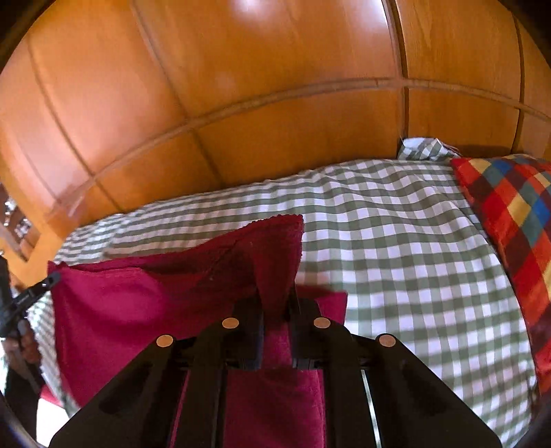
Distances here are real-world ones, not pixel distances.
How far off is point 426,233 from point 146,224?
48.3 centimetres

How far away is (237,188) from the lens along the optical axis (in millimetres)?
385

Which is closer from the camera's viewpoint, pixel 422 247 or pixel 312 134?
pixel 422 247

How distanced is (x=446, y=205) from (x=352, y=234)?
13.8 cm

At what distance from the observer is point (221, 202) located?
35.8 cm

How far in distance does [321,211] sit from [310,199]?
0.028 m

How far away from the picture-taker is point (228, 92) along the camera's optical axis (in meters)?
0.293

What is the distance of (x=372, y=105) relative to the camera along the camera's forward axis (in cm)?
28.9

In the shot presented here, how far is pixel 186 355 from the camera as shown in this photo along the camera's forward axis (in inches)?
2.51

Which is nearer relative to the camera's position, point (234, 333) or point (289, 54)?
point (234, 333)

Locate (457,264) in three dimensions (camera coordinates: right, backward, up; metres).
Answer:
(0.210, -0.177, -0.039)

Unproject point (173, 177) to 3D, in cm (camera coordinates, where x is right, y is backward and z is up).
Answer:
(-23.2, -43.6, 12.0)

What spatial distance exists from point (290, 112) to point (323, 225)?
201 millimetres

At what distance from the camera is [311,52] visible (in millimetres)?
232

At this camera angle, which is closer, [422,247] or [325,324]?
[325,324]

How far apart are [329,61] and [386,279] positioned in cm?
31.3

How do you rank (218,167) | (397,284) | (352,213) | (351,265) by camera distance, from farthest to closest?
1. (218,167)
2. (352,213)
3. (351,265)
4. (397,284)

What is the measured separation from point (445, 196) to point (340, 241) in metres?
0.162

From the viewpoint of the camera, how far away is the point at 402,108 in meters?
0.279

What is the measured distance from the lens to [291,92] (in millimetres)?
290

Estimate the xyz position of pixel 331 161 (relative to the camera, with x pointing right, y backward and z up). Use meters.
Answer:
(0.106, -0.382, 0.132)

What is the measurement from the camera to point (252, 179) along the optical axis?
0.429 meters

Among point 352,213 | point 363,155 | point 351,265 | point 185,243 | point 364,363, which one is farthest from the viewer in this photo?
point 363,155
